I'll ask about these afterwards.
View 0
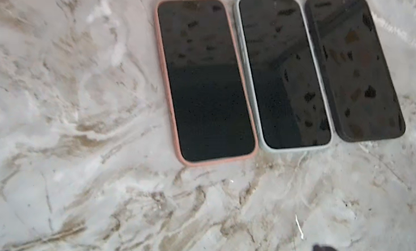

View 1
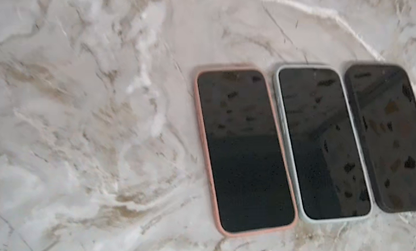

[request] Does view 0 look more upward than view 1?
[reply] no
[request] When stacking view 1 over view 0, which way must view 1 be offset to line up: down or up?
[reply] up
